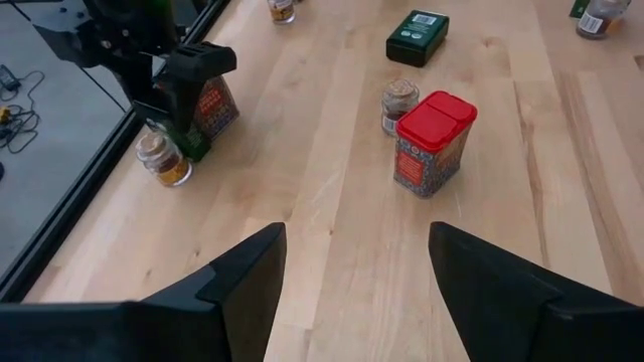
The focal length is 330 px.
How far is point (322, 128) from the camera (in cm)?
40.7
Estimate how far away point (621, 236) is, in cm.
28.1
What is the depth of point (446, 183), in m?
0.34
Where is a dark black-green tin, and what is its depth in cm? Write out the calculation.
Pixel: (417, 38)
Edge pixels: (400, 24), (435, 50)
Apparent size = sqrt((435 - 400)^2 + (50 - 24)^2) = 44 px
Real size ≈ 6.1 cm
Depth = focal length * real size / apparent size = 330 * 6.1 / 44 = 45.7 cm
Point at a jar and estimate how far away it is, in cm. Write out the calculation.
Pixel: (159, 155)
Edge pixels: (144, 137), (183, 181)
Apparent size = sqrt((183 - 144)^2 + (181 - 137)^2) = 59 px
Real size ≈ 6.5 cm
Depth = focal length * real size / apparent size = 330 * 6.5 / 59 = 36.4 cm
